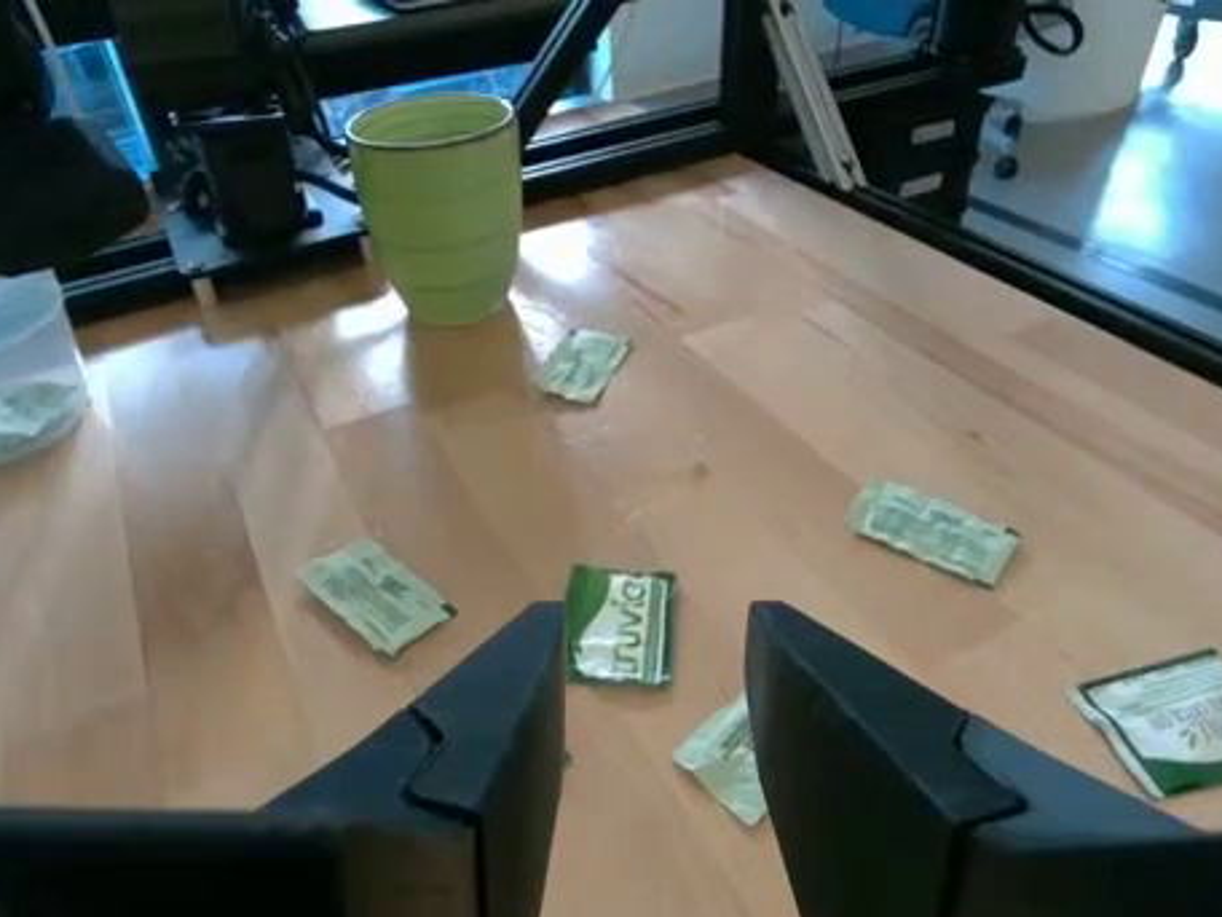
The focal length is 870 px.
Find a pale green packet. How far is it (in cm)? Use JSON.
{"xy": [363, 585], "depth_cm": 33.8}
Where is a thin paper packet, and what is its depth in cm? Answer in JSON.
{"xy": [588, 357], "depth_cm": 45.6}
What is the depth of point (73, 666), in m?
0.32
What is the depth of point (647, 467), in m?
0.38
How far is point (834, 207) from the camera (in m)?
0.59
